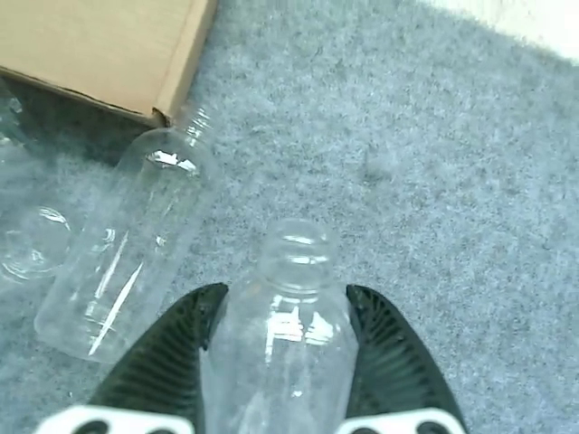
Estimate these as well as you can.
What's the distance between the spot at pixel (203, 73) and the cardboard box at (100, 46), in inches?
1.8 in.
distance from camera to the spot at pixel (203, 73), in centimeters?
19.5 cm.
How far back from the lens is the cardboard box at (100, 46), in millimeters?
185 mm.
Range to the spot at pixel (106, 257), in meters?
0.188 m.
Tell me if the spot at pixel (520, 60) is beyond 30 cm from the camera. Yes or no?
No.
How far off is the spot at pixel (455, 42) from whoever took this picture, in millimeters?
221 mm.
